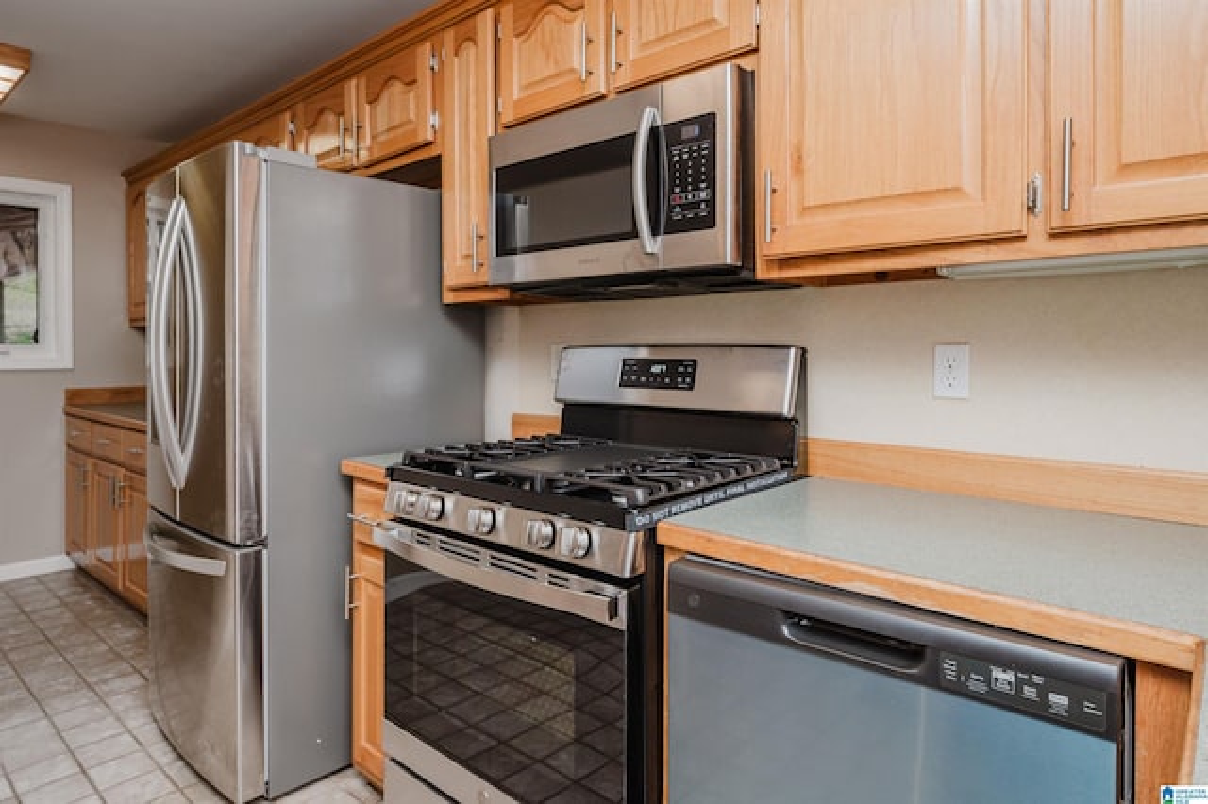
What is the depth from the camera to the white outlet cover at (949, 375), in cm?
158.5
